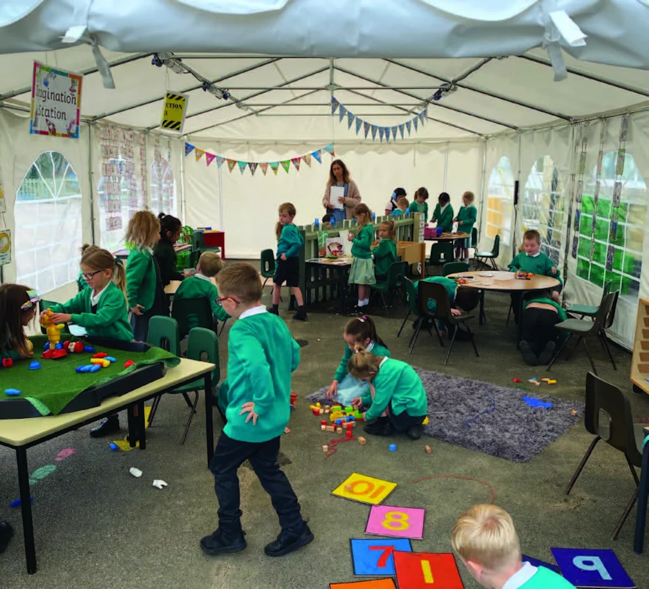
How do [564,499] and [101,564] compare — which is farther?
[564,499]

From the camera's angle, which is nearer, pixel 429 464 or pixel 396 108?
pixel 429 464

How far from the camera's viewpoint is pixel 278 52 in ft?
7.43

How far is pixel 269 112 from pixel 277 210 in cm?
307

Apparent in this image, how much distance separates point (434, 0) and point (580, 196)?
6.94 metres

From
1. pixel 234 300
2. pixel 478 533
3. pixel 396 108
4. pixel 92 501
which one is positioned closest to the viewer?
pixel 478 533

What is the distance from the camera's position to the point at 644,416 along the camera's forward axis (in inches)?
192

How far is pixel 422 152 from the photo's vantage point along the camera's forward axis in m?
13.4

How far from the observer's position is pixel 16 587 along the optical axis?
2.81 m

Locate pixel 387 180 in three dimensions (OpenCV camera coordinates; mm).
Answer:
(1377, -2501, 13570)

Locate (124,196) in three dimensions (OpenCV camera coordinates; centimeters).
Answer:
(-323, -159, 1002)

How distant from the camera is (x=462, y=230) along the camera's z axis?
491 inches

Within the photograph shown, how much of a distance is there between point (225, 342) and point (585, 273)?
4.77 m

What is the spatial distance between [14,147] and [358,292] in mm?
4647

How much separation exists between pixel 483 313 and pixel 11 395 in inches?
241

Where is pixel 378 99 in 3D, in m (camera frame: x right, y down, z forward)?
(0.84, -3.07, 9.73)

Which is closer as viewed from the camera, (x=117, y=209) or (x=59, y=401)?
(x=59, y=401)

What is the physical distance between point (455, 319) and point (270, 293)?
13.8ft

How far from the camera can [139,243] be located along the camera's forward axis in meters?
4.89

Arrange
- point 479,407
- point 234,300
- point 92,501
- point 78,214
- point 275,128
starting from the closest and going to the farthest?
point 234,300, point 92,501, point 479,407, point 78,214, point 275,128

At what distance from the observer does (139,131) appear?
10438 mm

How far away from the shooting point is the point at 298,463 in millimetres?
4086

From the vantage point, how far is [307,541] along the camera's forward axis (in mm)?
3178
